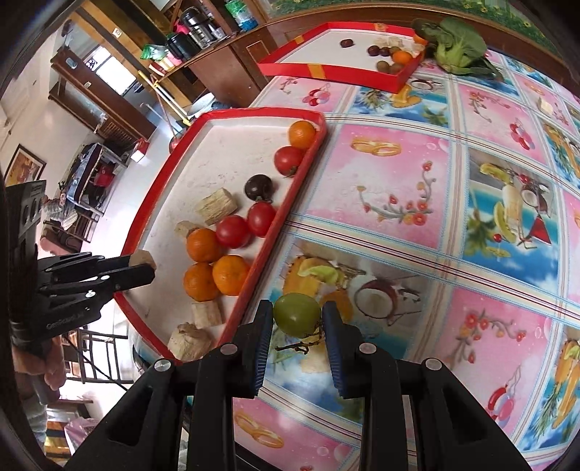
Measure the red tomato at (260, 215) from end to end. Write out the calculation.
True size ≈ 3.0 cm
Opposite edges: (252, 232), (267, 202)
Apparent size = sqrt((267 - 252)^2 + (232 - 202)^2) = 34 px
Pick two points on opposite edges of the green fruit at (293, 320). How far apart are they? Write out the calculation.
True size ≈ 2.4 cm
Opposite edges: (289, 335), (302, 294)
Apparent size = sqrt((302 - 289)^2 + (335 - 294)^2) = 43 px
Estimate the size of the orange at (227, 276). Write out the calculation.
True size ≈ 3.4 cm
Opposite edges: (221, 292), (236, 255)
Apparent size = sqrt((236 - 221)^2 + (292 - 255)^2) = 40 px
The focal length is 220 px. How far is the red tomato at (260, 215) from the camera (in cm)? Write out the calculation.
Distance from the camera = focal length * true size / apparent size = 220 * 3.0 / 34 = 19.4 cm
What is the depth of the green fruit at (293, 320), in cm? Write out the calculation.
Distance from the camera = focal length * true size / apparent size = 220 * 2.4 / 43 = 12.3 cm
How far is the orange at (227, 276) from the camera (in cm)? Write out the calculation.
Distance from the camera = focal length * true size / apparent size = 220 * 3.4 / 40 = 18.7 cm
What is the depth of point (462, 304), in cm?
13.1
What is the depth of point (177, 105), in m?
1.471
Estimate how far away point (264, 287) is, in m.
0.197
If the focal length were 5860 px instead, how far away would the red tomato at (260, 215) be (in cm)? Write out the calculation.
Distance from the camera = focal length * true size / apparent size = 5860 * 3.0 / 34 = 517.1 cm
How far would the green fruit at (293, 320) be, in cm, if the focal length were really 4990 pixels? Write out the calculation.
Distance from the camera = focal length * true size / apparent size = 4990 * 2.4 / 43 = 278.5 cm
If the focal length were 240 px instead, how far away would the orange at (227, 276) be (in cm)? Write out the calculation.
Distance from the camera = focal length * true size / apparent size = 240 * 3.4 / 40 = 20.4 cm
